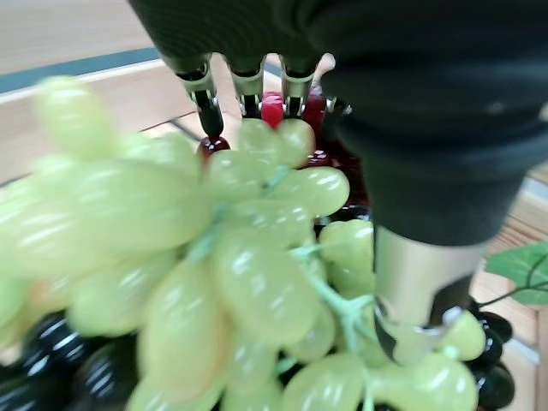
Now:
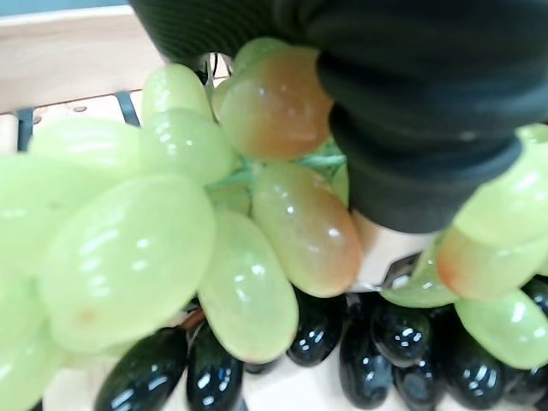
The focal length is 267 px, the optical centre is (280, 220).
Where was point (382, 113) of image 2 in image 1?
on the gripper
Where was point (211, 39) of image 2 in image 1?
on the gripper
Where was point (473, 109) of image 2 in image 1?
on the gripper
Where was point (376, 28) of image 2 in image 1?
on the gripper
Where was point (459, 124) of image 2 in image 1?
on the gripper
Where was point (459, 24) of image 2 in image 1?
on the gripper
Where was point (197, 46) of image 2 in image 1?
on the gripper
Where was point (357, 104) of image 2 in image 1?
on the gripper
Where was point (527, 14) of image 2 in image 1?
on the gripper
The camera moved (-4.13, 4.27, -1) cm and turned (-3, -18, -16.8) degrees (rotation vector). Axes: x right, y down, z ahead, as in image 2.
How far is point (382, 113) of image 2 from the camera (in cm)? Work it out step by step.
In image 1: it moves with the camera, so can't triangulate
Depth ~ 5.0 cm
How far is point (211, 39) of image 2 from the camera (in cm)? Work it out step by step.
In image 1: it moves with the camera, so can't triangulate
Depth ~ 7.6 cm
